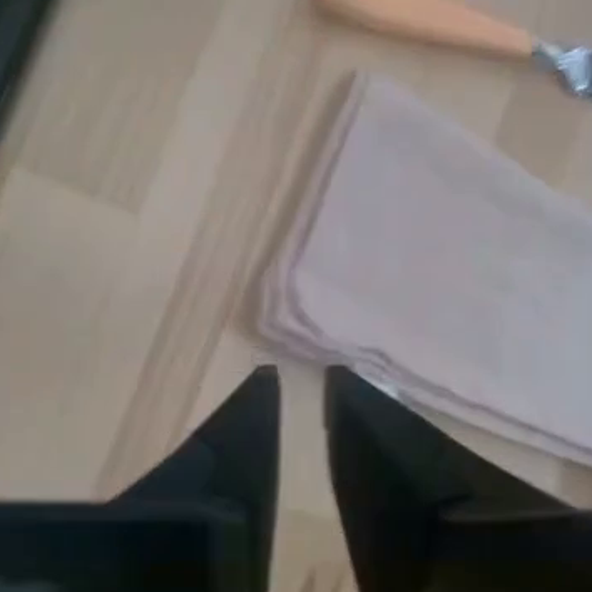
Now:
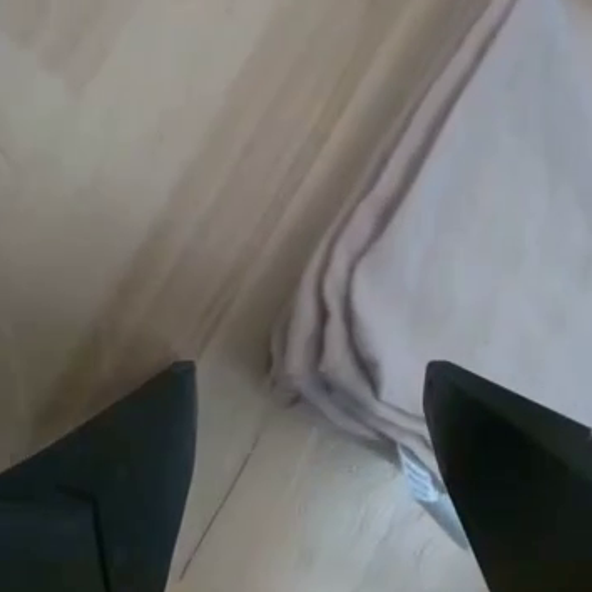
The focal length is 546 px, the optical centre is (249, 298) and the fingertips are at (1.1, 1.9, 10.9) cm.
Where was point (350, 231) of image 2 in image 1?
[286, 250]
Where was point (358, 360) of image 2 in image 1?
[297, 316]
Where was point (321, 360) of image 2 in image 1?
[276, 318]
